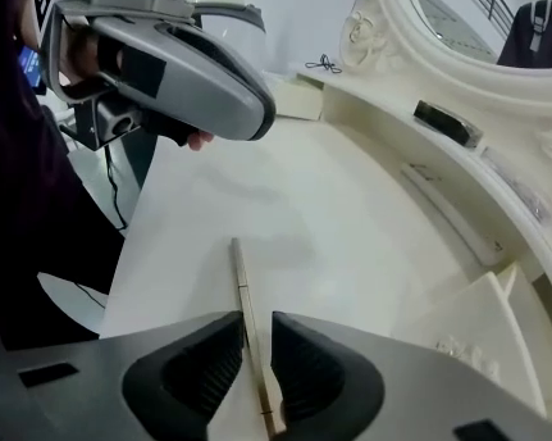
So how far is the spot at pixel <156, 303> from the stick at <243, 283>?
Around 0.063 m, point to point.
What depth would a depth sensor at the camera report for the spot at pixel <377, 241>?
0.175 m, roughly.
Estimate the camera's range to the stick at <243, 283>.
About 0.131 m.
